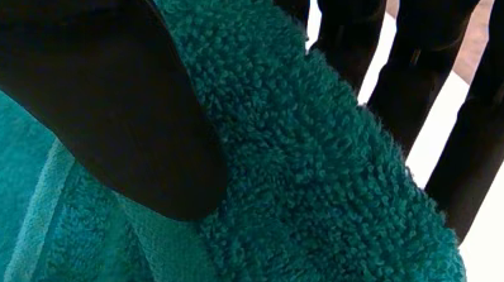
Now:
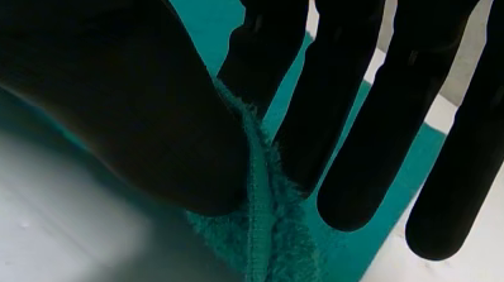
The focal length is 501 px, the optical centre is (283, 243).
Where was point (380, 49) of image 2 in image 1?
out of view
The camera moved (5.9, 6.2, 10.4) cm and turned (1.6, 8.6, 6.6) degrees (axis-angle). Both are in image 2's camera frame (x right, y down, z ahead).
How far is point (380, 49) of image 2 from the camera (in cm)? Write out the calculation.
In image 1: out of view, so can't triangulate
Depth by eye ≈ 61.0 cm
